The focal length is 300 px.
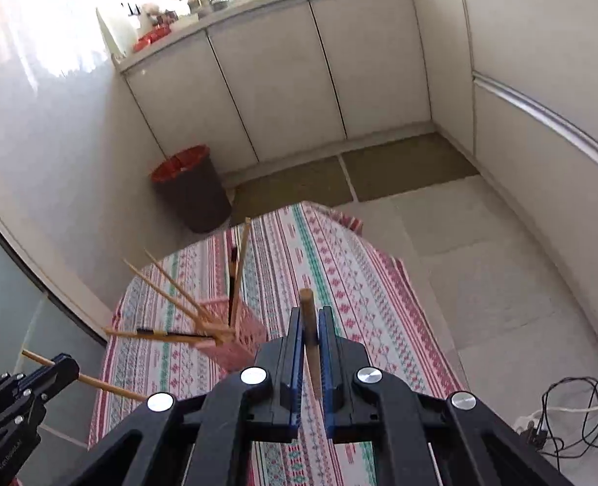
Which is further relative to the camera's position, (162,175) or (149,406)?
(162,175)

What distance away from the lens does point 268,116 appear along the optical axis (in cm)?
116.3

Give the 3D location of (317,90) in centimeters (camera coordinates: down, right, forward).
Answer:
(-60.8, 6.7, 109.4)

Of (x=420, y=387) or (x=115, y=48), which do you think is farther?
(x=115, y=48)

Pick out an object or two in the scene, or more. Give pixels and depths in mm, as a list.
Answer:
- pink lattice holder (239, 341): 361 mm
- patterned tablecloth (356, 312): 444 mm

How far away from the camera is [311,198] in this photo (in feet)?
3.796

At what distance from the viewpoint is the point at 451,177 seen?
99.7 cm

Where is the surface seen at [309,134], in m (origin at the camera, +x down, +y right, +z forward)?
(-0.464, 0.043, 1.233)

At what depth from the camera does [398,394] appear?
6.7 centimetres

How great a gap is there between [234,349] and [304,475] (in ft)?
0.624

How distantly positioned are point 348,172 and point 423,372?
3.238ft

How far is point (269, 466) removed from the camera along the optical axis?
31.0 centimetres

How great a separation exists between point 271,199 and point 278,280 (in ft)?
2.409

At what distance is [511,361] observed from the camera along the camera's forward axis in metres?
0.504

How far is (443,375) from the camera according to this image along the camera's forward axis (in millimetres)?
336

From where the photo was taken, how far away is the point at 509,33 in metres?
0.439

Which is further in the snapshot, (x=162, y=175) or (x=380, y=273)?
(x=162, y=175)

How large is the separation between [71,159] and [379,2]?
1182 millimetres
